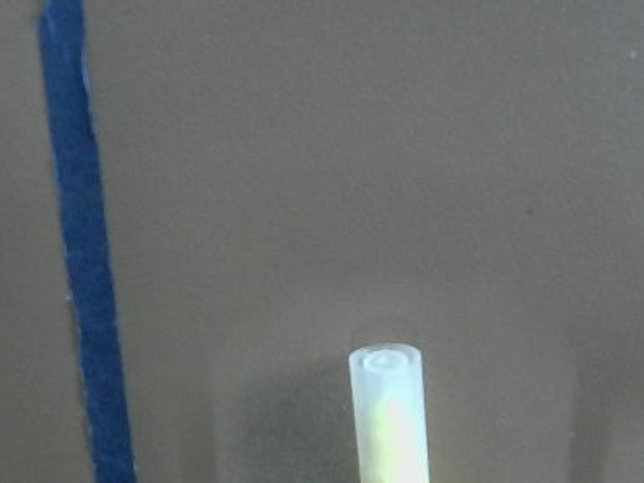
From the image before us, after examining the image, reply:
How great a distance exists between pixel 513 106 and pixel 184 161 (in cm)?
7.0

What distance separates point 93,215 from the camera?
164 mm

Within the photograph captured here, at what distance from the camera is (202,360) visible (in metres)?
0.17

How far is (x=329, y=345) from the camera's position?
0.17 metres

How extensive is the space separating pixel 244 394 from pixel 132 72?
76 millimetres

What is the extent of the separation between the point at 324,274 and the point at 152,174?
0.141 feet

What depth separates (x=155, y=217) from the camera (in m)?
0.16

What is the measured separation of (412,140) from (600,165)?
0.04 metres

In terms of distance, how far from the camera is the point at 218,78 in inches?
6.15

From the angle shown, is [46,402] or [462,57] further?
[46,402]

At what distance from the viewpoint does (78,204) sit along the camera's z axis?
164 millimetres

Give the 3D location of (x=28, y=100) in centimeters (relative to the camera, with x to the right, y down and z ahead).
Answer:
(-6.2, -3.0, 15.8)

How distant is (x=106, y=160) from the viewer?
6.34 inches

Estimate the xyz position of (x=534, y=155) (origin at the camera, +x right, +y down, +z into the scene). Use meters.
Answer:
(0.045, -0.018, 0.159)

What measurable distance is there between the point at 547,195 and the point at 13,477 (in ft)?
0.46

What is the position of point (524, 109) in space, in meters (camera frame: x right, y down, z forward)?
(0.042, -0.028, 0.156)

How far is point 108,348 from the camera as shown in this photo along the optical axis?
0.17 m

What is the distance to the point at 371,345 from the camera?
0.17 metres

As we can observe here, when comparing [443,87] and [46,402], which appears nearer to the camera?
[443,87]

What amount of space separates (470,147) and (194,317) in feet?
0.23
